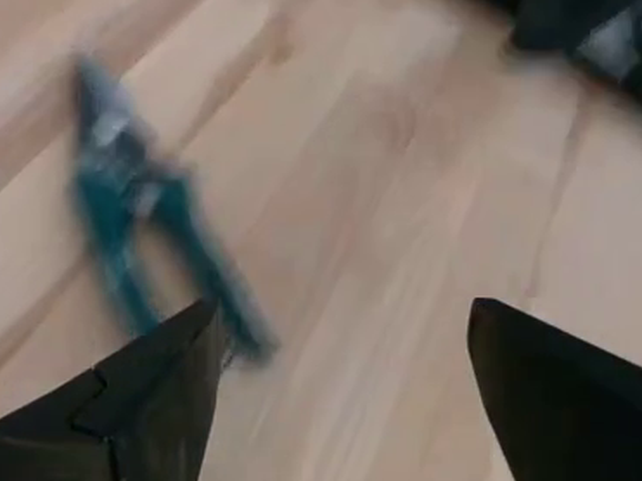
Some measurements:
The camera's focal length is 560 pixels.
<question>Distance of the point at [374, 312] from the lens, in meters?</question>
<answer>approximately 0.26 meters</answer>
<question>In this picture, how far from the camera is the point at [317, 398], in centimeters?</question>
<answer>approximately 23 centimeters</answer>
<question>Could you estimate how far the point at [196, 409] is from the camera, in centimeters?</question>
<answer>approximately 9 centimeters</answer>
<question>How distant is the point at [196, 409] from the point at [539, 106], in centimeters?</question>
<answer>approximately 36 centimeters</answer>
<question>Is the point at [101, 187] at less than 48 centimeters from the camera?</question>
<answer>yes</answer>
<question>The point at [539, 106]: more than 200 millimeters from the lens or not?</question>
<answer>yes</answer>
